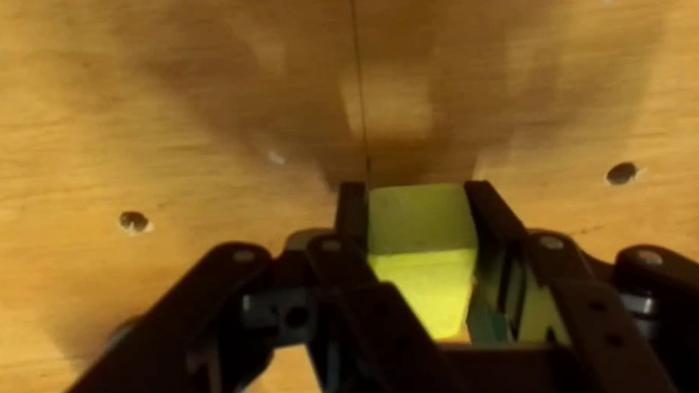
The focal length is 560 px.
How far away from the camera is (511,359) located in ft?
0.315

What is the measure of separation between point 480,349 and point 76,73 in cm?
12.0

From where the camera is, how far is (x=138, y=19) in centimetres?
13.6

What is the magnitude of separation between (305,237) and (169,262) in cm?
7.5

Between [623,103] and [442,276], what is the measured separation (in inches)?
2.81

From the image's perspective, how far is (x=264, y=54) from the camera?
14.5cm

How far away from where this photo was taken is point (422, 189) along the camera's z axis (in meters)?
0.156

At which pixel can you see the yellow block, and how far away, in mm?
[424, 271], 145 mm

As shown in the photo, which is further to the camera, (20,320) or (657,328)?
(20,320)

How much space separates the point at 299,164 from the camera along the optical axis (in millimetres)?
169

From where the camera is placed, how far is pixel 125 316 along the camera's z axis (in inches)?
8.19

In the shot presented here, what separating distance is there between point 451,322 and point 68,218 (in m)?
0.122

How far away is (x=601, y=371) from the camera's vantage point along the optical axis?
0.083 meters

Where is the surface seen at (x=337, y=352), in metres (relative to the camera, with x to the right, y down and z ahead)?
(-0.002, 0.028, 0.103)

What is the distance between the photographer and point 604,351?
8.9cm

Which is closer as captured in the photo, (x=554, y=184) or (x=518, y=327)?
(x=518, y=327)

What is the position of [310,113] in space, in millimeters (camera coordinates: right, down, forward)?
(-11, -23, 158)

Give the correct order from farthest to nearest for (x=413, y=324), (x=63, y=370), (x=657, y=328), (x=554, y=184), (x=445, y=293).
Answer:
1. (x=63, y=370)
2. (x=554, y=184)
3. (x=445, y=293)
4. (x=657, y=328)
5. (x=413, y=324)
